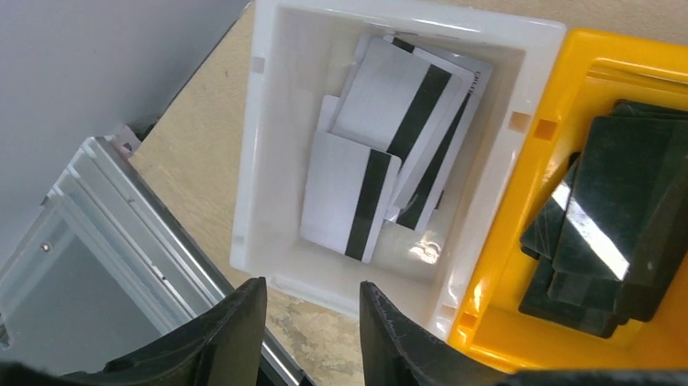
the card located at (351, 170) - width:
5.3 cm.
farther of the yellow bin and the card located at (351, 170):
The card.
